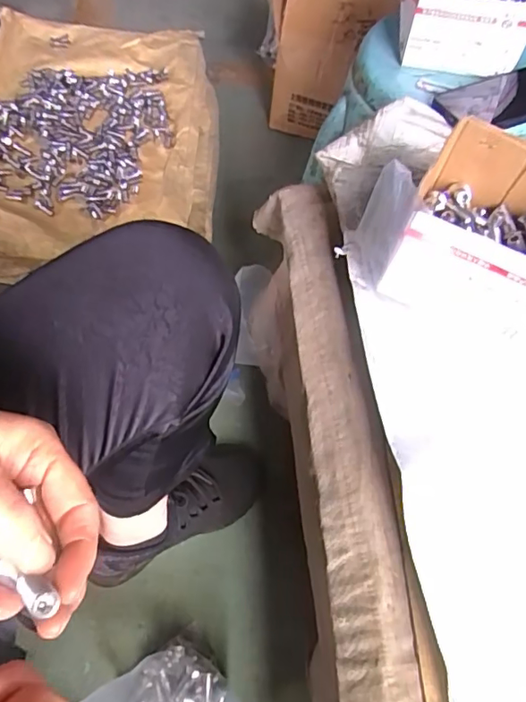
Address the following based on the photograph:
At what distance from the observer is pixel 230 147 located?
116.4 cm

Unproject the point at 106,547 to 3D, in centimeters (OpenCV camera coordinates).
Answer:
(-17.0, 21.3, 55.3)

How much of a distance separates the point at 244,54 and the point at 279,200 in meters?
0.93

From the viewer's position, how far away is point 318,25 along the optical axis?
940 mm

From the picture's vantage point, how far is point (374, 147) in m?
0.56

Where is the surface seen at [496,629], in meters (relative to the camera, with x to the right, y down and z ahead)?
(0.145, 0.174, 0.327)

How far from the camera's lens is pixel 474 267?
0.38m

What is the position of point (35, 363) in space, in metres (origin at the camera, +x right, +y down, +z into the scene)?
(-0.143, 0.008, 0.325)

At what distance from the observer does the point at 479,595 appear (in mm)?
336

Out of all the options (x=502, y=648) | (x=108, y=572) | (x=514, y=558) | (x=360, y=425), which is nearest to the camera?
(x=502, y=648)

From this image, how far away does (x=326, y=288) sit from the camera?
482mm

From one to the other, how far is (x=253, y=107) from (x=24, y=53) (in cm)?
53.7

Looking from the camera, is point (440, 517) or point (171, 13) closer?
point (440, 517)

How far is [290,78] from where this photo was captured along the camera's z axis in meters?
1.02

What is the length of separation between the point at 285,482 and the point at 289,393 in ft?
0.46

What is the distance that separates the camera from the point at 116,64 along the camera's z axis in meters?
1.23

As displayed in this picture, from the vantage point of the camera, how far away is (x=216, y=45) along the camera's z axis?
4.543ft

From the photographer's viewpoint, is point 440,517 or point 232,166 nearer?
point 440,517

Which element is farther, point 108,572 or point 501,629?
point 108,572

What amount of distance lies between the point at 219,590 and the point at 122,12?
1509 mm

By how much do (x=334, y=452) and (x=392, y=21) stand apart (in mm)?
574

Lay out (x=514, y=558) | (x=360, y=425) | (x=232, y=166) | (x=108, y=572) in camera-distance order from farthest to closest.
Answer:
(x=232, y=166) → (x=108, y=572) → (x=360, y=425) → (x=514, y=558)

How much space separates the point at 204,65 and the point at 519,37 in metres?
0.82
